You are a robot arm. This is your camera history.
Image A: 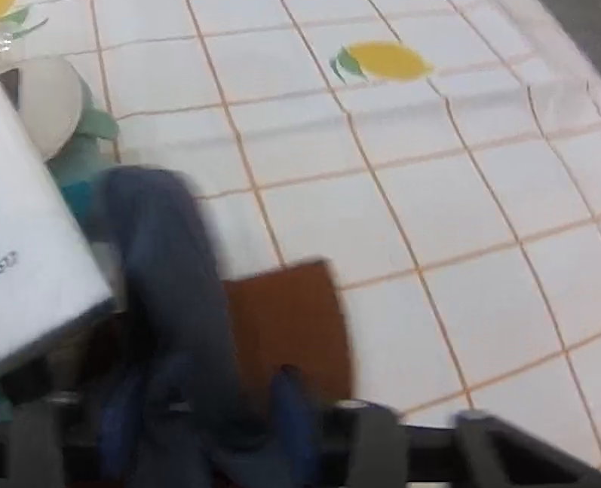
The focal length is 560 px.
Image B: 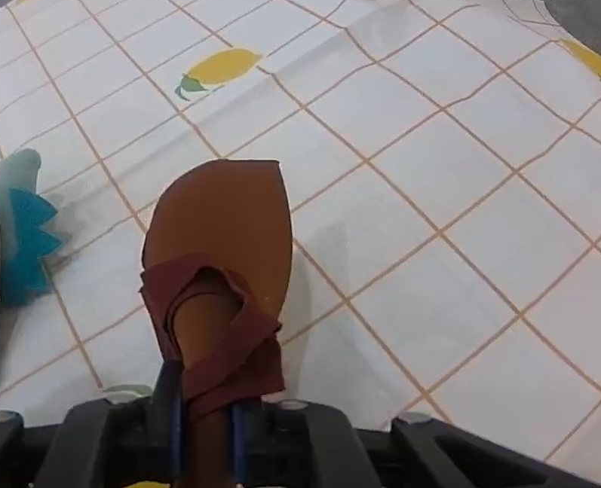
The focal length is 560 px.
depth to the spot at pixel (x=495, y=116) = 250 mm
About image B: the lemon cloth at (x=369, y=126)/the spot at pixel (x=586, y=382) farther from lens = the lemon cloth at (x=369, y=126)
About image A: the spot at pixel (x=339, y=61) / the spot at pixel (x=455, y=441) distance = 198 mm
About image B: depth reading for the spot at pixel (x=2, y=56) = 338 mm
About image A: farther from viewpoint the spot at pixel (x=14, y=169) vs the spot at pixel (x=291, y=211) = the spot at pixel (x=291, y=211)
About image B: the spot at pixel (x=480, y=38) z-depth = 279 mm
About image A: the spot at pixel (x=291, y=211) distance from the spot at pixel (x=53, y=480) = 146 mm
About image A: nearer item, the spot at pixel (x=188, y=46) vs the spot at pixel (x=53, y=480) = the spot at pixel (x=53, y=480)
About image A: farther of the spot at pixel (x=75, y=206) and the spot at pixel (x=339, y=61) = the spot at pixel (x=339, y=61)
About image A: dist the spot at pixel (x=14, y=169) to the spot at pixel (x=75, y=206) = 29 mm
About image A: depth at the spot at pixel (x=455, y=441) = 90 mm
